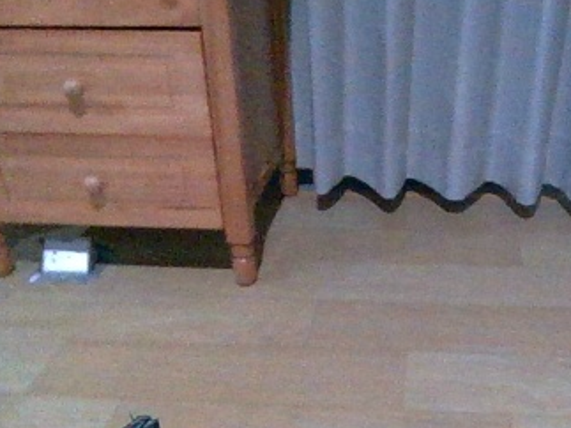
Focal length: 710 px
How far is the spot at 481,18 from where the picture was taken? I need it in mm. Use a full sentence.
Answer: The camera is separated from the spot at 481,18 by 1184 mm.
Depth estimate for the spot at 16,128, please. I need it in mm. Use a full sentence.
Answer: From the viewpoint of this photo, the spot at 16,128 is 1101 mm away.
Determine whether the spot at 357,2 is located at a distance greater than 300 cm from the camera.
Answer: no
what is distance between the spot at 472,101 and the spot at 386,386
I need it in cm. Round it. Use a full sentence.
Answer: A straight line from the spot at 472,101 to the spot at 386,386 would be 58 cm long.
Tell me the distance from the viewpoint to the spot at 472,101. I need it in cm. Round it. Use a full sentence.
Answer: Seen from the camera, the spot at 472,101 lies at a depth of 125 cm.
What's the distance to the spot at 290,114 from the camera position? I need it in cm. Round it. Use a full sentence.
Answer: Seen from the camera, the spot at 290,114 lies at a depth of 136 cm.
